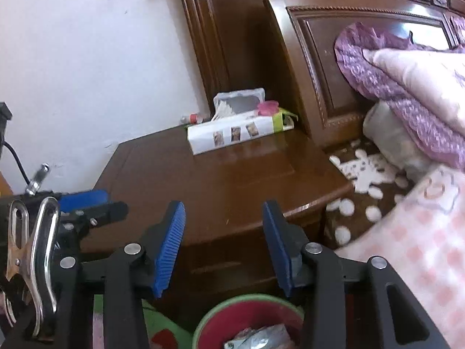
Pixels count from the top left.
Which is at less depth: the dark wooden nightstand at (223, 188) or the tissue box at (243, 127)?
dark wooden nightstand
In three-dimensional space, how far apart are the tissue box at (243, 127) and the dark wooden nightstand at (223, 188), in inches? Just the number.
5.7
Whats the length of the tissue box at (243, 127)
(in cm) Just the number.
21.5
